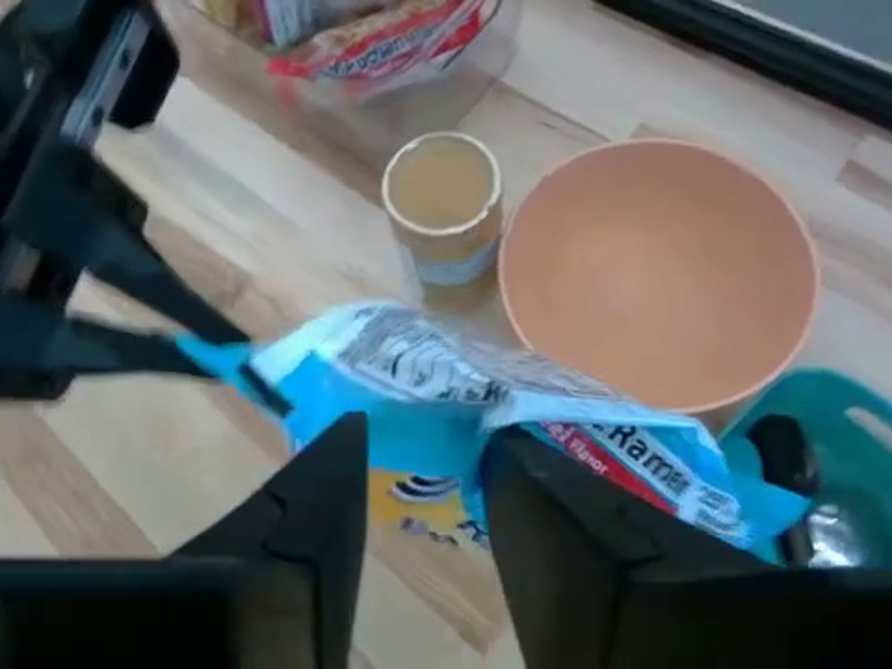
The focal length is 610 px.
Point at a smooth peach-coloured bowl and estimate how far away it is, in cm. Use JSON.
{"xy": [660, 275], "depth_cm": 35.8}
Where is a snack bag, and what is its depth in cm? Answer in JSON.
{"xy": [441, 387], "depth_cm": 10.8}
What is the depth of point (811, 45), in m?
0.39
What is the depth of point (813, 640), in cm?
3.7
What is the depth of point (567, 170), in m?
0.33
